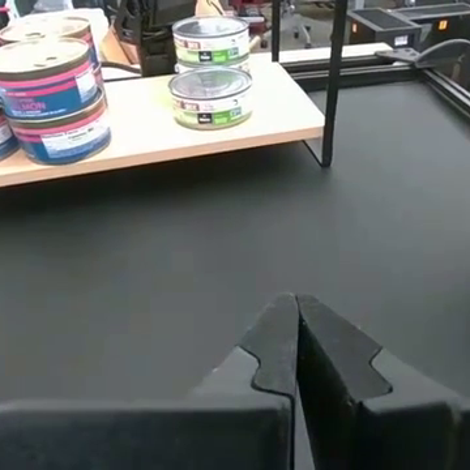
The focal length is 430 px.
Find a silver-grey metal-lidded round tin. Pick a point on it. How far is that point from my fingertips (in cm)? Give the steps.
Where the fingertips would meet: at (298, 309), depth ≈ 10.9 cm
Silver-grey metal-lidded round tin: at (210, 89), depth ≈ 39.8 cm
Ahead = object depth - fingertip depth = 39.8 - 10.9 = 28.9 cm
Right of the fingertips ≈ -5.4 cm
Down from the fingertips ≈ -15.6 cm
Distance = √(ahead² + right² + down²) = √(28.9² + (-5.4)² + (-15.6)²) = 33.3 cm
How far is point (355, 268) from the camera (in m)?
0.330
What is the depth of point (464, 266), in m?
0.326
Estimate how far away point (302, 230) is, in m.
0.368
